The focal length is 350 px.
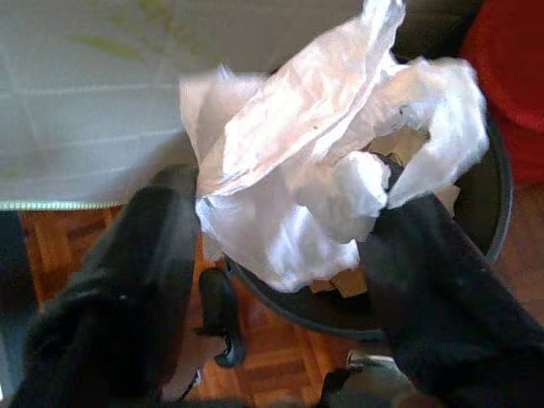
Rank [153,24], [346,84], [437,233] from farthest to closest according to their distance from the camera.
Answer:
[153,24] → [346,84] → [437,233]

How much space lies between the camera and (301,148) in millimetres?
82

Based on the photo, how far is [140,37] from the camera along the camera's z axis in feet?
0.805

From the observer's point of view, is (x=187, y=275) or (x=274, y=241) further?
(x=274, y=241)

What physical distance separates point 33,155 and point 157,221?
37.0cm

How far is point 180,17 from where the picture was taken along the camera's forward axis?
240 millimetres

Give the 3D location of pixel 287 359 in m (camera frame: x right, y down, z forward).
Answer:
(0.031, 0.309, 0.668)

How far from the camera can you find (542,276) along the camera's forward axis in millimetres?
591

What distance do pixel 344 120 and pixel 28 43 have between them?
234 mm

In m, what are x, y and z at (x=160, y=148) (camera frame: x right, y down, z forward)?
(-0.143, -0.066, 0.443)

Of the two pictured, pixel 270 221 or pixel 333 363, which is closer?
pixel 270 221

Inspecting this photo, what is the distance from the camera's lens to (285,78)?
90mm

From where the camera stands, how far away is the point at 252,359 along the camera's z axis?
0.693 m

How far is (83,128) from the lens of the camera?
0.338 metres

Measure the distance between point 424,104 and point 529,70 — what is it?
286 mm

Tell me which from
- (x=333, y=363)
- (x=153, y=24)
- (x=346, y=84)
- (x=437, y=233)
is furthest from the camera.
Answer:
(x=333, y=363)

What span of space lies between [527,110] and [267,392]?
64.1cm

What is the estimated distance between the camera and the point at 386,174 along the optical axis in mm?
70

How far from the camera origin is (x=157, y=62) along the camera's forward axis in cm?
27.7

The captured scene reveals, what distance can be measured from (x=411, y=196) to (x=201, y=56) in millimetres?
267

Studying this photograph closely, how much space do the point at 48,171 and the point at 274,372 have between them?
0.536 m

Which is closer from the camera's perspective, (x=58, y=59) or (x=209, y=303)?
(x=58, y=59)

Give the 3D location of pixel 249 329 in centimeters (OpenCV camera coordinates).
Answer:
(-4.4, 26.1, 69.3)
